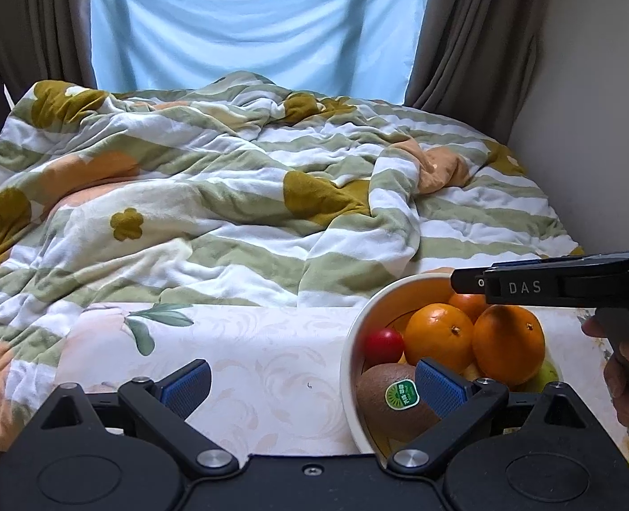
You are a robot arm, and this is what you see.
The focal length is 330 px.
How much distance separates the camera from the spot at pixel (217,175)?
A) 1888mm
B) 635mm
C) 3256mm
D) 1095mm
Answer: B
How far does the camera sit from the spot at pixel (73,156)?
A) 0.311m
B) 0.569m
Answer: B
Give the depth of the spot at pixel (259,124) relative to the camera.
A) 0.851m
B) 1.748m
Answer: A
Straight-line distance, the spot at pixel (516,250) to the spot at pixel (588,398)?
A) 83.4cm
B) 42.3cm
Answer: B
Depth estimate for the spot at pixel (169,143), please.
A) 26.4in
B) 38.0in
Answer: A
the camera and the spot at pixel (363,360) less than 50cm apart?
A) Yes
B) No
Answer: A
